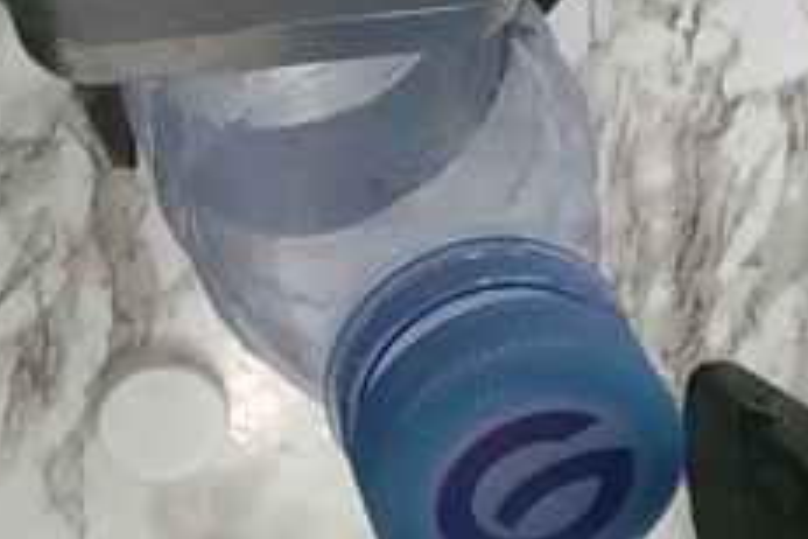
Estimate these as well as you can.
[request] From the camera's view, would pushing the white cap located at x=162, y=407 on its right side make it slide toward the blue cap located at x=519, y=481?
[reply] no
[request] Is it correct to say that the bottle located at x=337, y=190 sits nearer to the camera than the white cap located at x=162, y=407?
[reply] yes
[request] Panning which way, left or right, would be sensible if you want the white cap located at x=162, y=407 centred in the shot?
[reply] left
[request] Switching this landscape shot to portrait by rotating it 90 degrees to the right, is the blue cap located at x=519, y=481 above or below the bottle located at x=337, y=190?
[reply] below
[request] If two balls were rolled at equal speed straight from the camera, one to the white cap located at x=162, y=407 and one to the bottle located at x=337, y=190, which object would be hit first, the white cap located at x=162, y=407 or the bottle located at x=337, y=190?
[reply] the bottle
